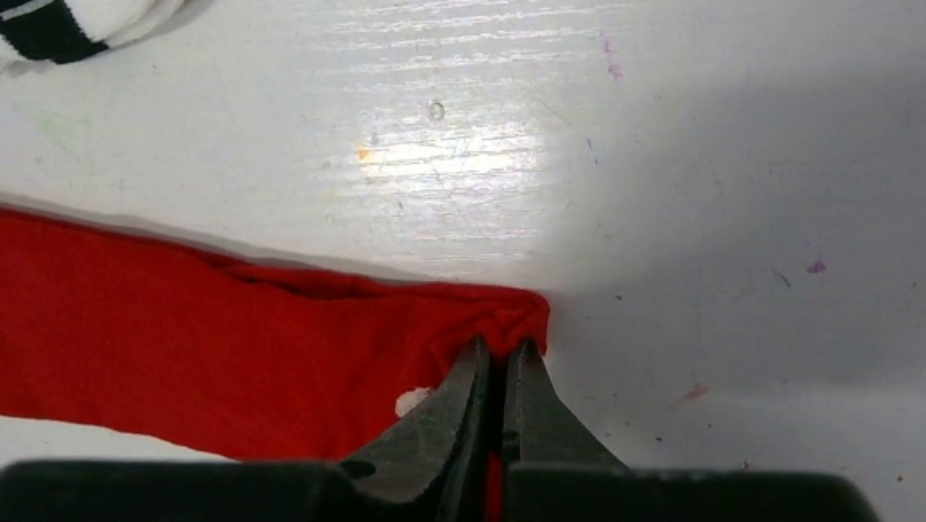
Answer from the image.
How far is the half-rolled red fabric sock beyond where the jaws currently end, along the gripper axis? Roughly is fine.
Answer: 19 mm.
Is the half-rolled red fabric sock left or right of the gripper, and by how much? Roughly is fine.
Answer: Left: 93 mm.
